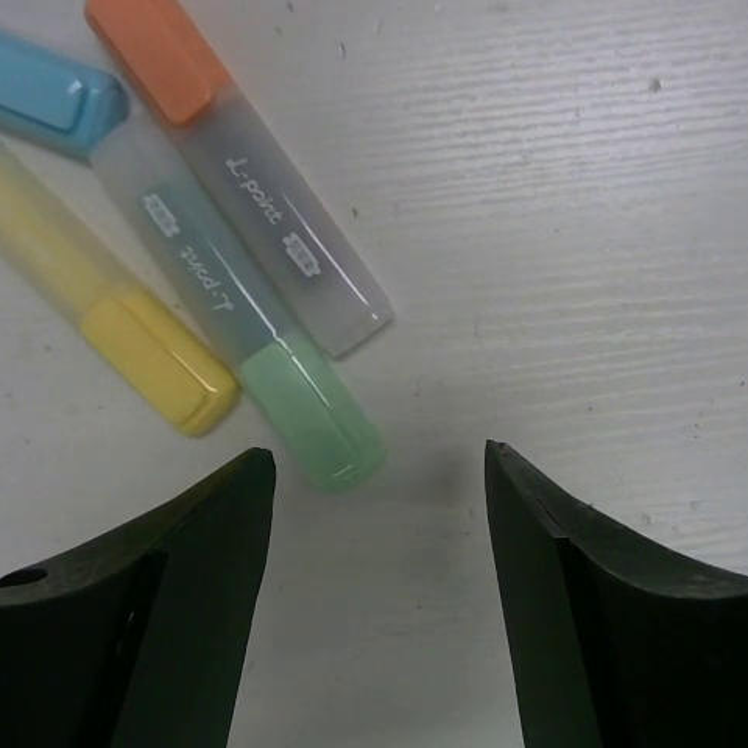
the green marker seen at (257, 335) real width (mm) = 22
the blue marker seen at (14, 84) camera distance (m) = 0.163
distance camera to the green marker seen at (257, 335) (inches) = 6.6
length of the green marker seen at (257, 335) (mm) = 119
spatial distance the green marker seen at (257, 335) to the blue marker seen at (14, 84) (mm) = 93
